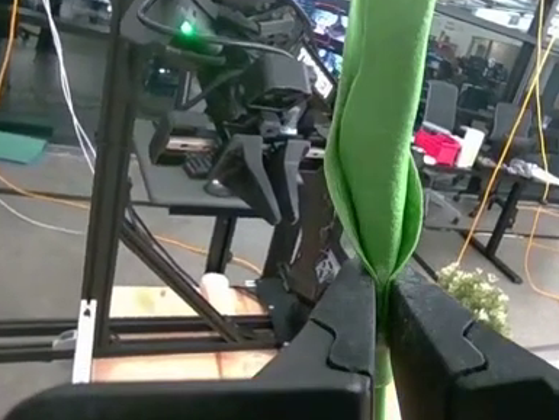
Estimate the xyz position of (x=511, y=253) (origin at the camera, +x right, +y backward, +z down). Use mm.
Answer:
(1831, -3512, 346)

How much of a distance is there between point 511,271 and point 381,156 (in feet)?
11.635

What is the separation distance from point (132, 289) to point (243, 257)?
1.710 m

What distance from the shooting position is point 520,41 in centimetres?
394.7

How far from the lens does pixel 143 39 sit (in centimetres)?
40.3

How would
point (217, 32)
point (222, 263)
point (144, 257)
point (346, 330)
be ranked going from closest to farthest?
point (346, 330), point (217, 32), point (144, 257), point (222, 263)

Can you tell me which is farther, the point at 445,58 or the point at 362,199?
the point at 445,58

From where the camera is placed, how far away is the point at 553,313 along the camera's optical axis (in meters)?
2.849

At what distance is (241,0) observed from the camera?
45.0cm

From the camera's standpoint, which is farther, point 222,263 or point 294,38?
point 222,263

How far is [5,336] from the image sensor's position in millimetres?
746

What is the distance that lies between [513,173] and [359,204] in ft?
10.013

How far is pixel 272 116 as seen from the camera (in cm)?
42.6

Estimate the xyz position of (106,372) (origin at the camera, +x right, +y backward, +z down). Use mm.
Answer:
(-251, -736, 239)

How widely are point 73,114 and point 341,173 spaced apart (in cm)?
349.2

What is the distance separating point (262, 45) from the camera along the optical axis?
41.3cm

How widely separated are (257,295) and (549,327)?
2460 mm

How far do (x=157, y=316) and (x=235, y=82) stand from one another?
1.768 ft

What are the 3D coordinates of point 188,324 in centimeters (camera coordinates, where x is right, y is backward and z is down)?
(-15.4, -84.1, 19.7)

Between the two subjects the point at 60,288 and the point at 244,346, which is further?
the point at 60,288

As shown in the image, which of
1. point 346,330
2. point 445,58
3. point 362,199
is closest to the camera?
point 346,330

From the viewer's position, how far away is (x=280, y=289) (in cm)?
96.3

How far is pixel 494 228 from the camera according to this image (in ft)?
11.249
